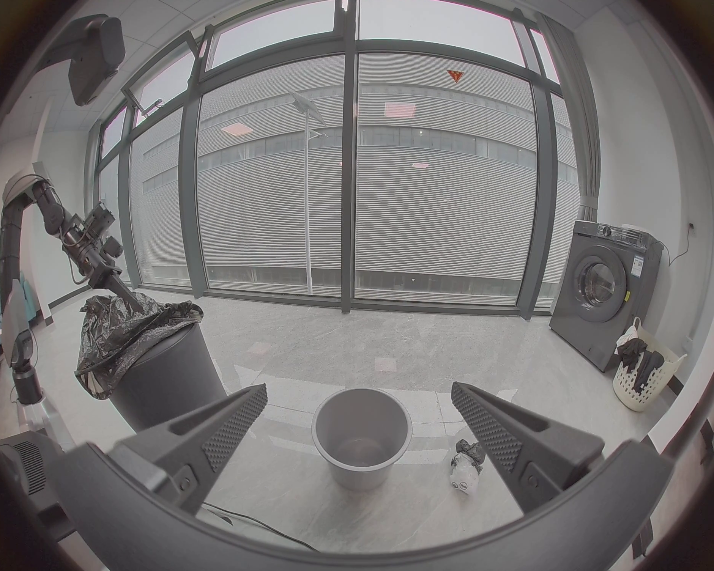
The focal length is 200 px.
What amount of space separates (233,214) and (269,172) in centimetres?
46.8

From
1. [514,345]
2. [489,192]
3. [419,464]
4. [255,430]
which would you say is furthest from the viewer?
[489,192]

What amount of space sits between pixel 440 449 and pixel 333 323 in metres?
0.95

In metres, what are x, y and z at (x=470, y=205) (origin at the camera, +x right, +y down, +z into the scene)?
(0.807, -0.568, 1.222)

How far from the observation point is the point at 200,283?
5.266 feet

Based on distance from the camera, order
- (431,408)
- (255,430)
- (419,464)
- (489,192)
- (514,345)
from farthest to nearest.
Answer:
(489,192), (514,345), (431,408), (255,430), (419,464)

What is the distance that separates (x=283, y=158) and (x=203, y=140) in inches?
35.03

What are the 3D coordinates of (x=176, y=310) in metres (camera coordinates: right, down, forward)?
(-0.448, 0.059, 0.377)

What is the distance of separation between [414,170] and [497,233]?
767 mm

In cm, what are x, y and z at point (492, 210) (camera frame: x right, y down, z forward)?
(98.5, -55.0, 121.3)

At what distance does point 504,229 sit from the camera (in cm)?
124.7

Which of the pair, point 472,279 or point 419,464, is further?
point 472,279

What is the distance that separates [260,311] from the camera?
142.5cm

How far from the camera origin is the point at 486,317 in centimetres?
136.5

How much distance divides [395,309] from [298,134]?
1.48 meters

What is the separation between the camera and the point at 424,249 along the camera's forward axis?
4.476 feet

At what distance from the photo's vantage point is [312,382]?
801 mm

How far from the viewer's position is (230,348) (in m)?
0.98

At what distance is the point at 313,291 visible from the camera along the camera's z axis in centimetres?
157.5

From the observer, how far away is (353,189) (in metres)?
1.22

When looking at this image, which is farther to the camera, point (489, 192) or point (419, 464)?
point (489, 192)

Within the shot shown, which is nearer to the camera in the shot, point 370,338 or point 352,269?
point 370,338

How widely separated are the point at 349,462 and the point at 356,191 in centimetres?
142.6
